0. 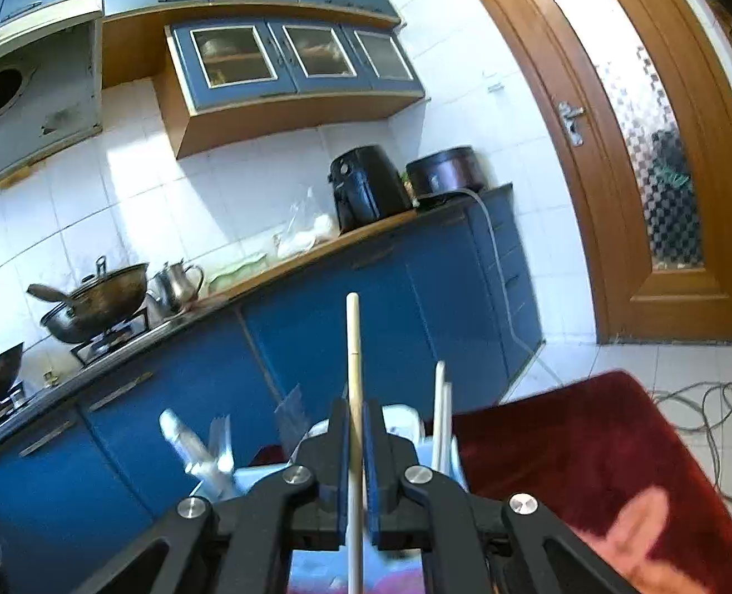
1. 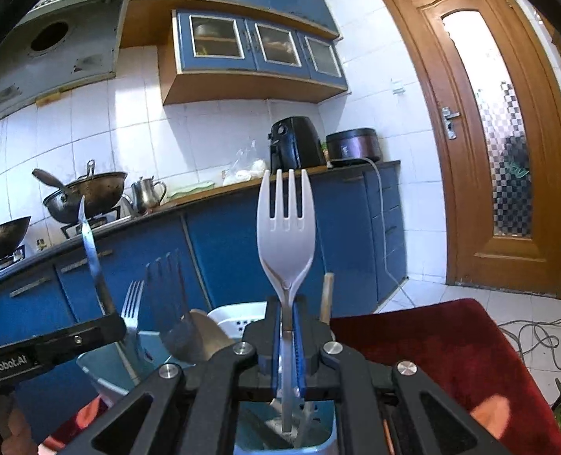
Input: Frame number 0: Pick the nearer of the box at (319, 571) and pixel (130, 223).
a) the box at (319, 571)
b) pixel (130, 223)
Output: a)
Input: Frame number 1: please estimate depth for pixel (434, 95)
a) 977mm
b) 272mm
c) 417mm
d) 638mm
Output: a)
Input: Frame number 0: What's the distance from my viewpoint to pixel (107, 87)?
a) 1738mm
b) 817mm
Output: b)
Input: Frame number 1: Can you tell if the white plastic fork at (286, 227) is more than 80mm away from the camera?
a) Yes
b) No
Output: a)
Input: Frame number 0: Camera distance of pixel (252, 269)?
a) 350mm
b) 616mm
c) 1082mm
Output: c)
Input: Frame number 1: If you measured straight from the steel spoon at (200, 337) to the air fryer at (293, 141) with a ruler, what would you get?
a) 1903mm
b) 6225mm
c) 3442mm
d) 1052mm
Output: d)
